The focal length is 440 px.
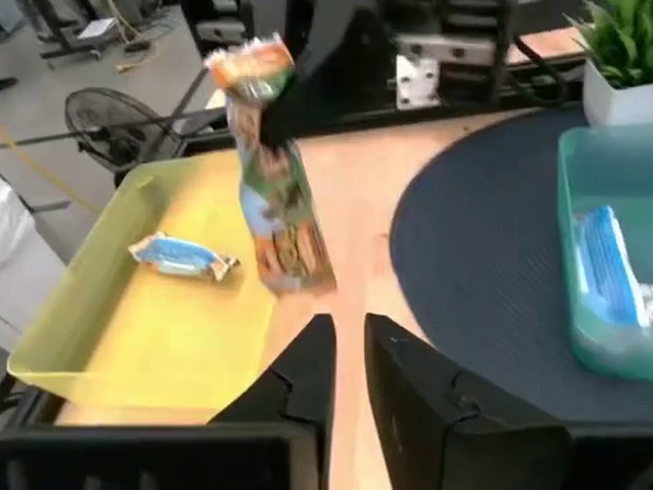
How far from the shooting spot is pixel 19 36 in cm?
478.4

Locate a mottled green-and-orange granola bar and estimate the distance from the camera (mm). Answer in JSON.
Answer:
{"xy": [279, 204], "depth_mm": 212}

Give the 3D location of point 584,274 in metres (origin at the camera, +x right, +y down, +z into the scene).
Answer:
(0.170, 0.019, 0.298)

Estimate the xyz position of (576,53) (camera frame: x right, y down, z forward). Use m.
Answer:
(0.288, -0.221, 0.521)

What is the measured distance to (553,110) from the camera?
48.4 centimetres

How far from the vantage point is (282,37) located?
0.218 metres

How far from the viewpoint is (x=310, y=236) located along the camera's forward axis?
22.5 centimetres

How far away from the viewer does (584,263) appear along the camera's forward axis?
1.021 ft

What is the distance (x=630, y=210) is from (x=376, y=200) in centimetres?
21.6

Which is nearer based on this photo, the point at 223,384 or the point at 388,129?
the point at 223,384

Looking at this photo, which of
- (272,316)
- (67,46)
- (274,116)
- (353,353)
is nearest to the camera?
(274,116)

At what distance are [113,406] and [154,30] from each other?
4.280 metres

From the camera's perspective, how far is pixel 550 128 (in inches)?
18.34

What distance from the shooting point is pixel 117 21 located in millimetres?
3850

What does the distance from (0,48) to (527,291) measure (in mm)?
6203

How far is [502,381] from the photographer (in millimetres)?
301

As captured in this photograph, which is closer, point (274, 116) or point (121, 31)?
point (274, 116)

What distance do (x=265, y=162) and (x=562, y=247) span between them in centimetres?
26.3
